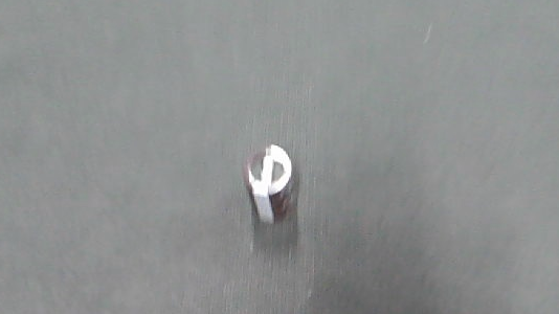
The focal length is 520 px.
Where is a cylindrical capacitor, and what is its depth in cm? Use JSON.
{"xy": [269, 170], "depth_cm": 27.8}
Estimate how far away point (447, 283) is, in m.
0.32
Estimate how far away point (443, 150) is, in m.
0.36
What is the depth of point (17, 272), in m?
0.33
